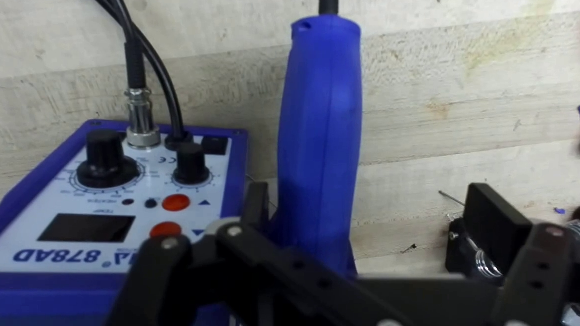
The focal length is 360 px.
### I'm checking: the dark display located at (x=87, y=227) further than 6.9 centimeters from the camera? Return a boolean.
True

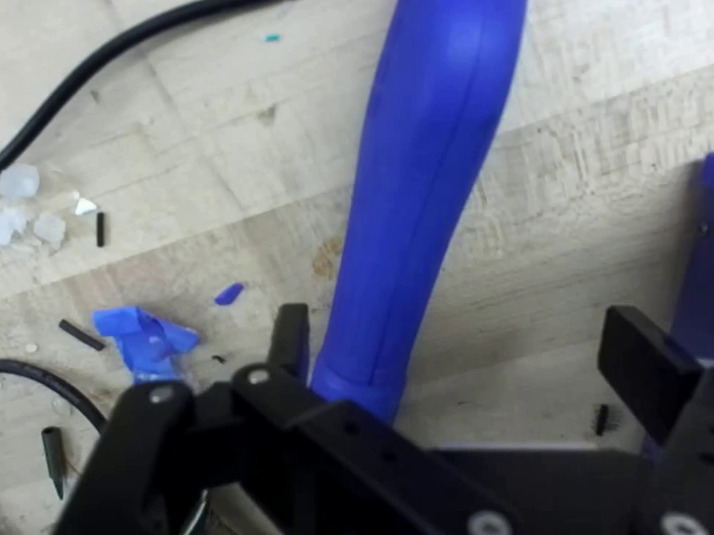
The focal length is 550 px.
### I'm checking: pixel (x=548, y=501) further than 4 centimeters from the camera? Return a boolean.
True

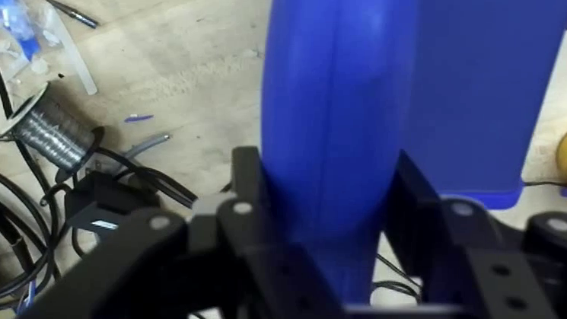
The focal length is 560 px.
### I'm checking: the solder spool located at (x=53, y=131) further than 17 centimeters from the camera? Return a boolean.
True

